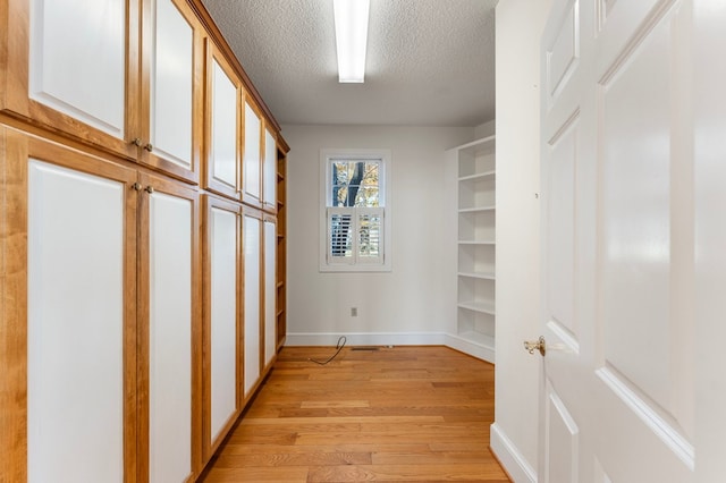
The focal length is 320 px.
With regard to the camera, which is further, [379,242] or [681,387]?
[379,242]

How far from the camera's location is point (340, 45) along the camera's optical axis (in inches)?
82.0

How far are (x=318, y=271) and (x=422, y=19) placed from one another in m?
2.60

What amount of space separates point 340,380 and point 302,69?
2572 mm

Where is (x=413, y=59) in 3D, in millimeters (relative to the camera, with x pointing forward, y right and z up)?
(2340, 372, 1341)

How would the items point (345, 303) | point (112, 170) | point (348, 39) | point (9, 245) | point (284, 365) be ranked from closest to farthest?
point (9, 245)
point (112, 170)
point (348, 39)
point (284, 365)
point (345, 303)

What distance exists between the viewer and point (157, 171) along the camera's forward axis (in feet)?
3.80

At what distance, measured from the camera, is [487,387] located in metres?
2.63

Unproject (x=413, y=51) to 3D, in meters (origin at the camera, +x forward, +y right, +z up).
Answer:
(2.24, 0.36, 1.34)

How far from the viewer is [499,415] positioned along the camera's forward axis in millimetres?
1776

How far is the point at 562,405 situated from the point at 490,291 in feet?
8.99

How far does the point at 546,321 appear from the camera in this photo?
1.03 metres

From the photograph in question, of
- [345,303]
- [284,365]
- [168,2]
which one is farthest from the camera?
[345,303]

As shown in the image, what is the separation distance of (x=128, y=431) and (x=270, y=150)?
222 cm

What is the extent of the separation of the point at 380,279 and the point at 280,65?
236 centimetres

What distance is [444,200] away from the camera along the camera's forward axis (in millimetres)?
3717

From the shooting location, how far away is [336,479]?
1.61 m

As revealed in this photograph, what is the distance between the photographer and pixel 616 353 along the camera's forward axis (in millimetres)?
599

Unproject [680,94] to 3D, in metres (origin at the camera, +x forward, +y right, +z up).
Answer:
(0.44, 0.43, 0.20)

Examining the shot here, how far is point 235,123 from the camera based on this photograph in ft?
6.25

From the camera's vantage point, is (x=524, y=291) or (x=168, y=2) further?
(x=524, y=291)

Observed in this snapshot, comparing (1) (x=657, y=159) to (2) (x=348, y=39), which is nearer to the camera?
(1) (x=657, y=159)

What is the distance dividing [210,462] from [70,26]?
1958 mm
